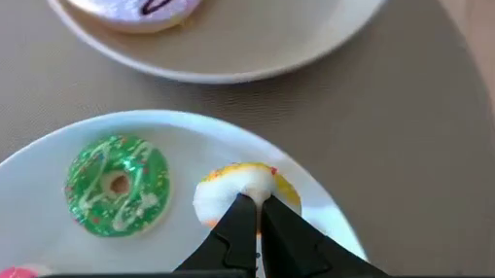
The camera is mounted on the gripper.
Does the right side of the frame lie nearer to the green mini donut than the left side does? no
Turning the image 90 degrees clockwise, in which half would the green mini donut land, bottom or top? top
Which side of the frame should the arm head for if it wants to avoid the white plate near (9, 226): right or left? right
